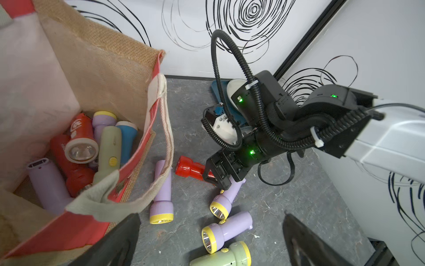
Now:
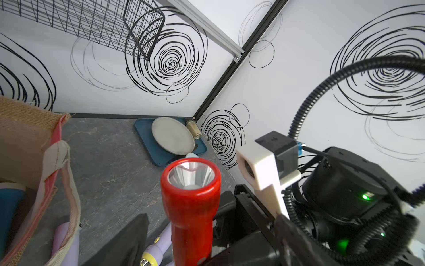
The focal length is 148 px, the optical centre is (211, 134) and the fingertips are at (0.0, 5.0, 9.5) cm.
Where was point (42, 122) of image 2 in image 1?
[145, 60]
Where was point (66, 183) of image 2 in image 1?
[164, 116]
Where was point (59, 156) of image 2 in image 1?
[159, 87]
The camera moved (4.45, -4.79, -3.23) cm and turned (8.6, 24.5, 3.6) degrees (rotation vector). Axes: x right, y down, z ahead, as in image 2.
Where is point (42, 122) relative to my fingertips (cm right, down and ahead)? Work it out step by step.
Same point in image 1: (145, 60)
Lens distortion: small, but non-square pixels can throw off triangulation
Depth ≈ 20.0 cm
Right of the camera = (x − centre x) × depth ÷ focal length = (42 − 211) × 20.0 ÷ 148 = -22.8 cm
Down from the camera = (y − centre y) × depth ÷ focal length = (122 − 134) × 20.0 ÷ 148 = -1.6 cm
Offset = (right, down, depth) − fingertips = (-22.8, -1.6, 20.0) − (0.0, 5.0, 9.5) = (-22.8, -6.6, 10.5) cm
Between the fingers? no
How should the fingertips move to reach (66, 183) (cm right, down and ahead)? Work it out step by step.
Same point in image 1: (164, 116)
Lens distortion: small, but non-square pixels can throw off triangulation
Depth ≈ 20.5 cm
Right of the camera ≈ -20.0 cm
Down from the camera ≈ 6.3 cm
Offset = (right, down, depth) − fingertips = (-20.0, 6.3, 20.5) − (0.0, 5.0, 9.5) = (-20.0, 1.3, 11.0) cm
Between the fingers? no
